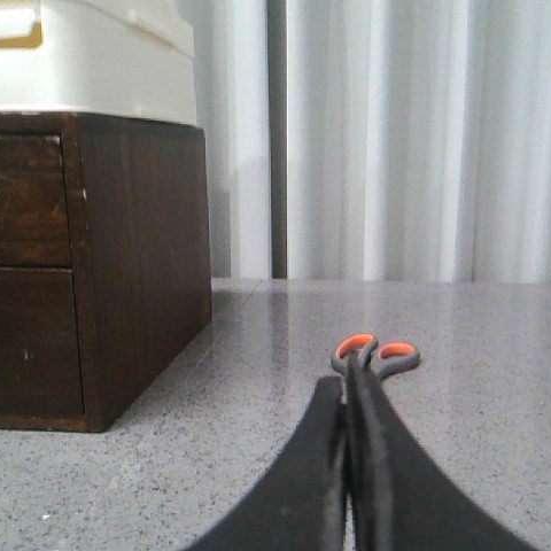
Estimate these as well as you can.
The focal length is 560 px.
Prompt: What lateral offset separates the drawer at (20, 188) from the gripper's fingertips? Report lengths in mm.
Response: 201 mm to the left.

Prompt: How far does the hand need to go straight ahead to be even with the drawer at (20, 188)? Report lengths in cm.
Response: 24.4 cm.

